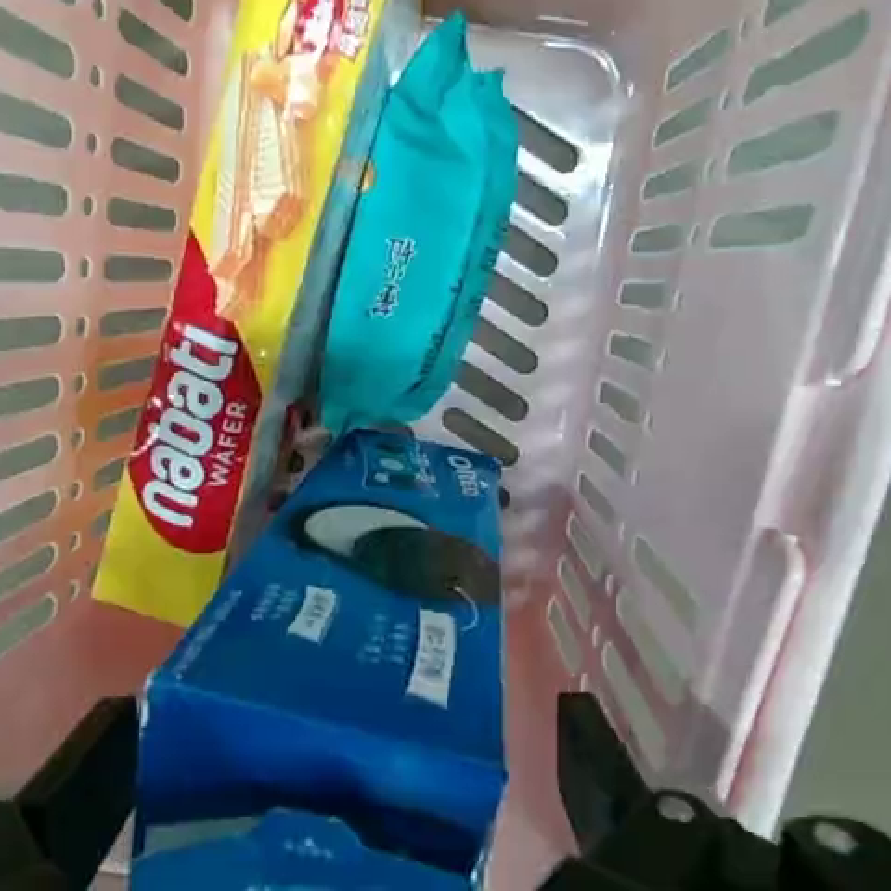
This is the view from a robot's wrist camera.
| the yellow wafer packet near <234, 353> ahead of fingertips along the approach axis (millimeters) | 34 |
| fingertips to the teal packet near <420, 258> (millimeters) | right: 16, up: 104 and forward: 74 |
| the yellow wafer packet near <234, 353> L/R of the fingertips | left |
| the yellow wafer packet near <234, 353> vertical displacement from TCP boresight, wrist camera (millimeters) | up: 75 |
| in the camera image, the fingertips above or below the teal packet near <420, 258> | below |
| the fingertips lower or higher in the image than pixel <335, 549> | lower |
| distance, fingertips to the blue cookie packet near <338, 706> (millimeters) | 42 |
